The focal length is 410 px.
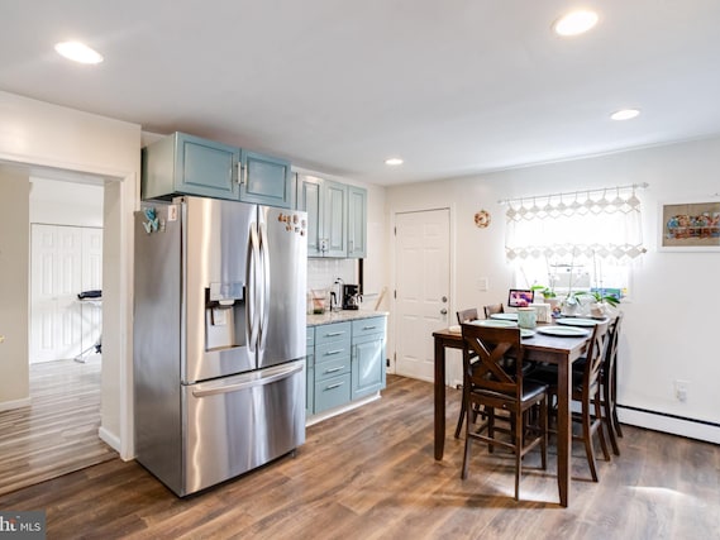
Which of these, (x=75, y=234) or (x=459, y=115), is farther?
(x=75, y=234)

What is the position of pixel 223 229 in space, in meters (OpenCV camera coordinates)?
(-0.84, -0.25, 2.50)

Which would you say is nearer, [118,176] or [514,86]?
[514,86]

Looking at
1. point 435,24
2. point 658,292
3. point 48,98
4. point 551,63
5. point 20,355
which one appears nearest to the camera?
point 435,24

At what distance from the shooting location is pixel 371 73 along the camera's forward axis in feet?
6.98

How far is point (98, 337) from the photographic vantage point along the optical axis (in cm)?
637

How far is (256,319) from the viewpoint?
2.64 metres

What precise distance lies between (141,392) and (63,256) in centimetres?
460

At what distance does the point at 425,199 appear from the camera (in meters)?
4.84

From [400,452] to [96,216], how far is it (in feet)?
19.8

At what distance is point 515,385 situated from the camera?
7.85ft

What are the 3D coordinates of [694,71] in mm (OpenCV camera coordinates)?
(1697, -1010, 2053)

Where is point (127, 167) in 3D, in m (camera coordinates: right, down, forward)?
(-1.61, -0.71, 2.83)

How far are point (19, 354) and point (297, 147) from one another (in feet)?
11.1

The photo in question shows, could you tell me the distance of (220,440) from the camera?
249 centimetres

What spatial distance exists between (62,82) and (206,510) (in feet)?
8.19

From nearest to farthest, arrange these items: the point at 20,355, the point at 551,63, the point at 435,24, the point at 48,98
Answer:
the point at 435,24 < the point at 551,63 < the point at 48,98 < the point at 20,355

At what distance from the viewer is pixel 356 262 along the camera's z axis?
4797 mm

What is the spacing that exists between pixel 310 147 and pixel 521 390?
2469mm

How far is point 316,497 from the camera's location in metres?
2.43

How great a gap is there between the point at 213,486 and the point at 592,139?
12.1ft

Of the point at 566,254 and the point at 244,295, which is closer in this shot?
the point at 244,295

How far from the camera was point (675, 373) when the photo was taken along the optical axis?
328 centimetres
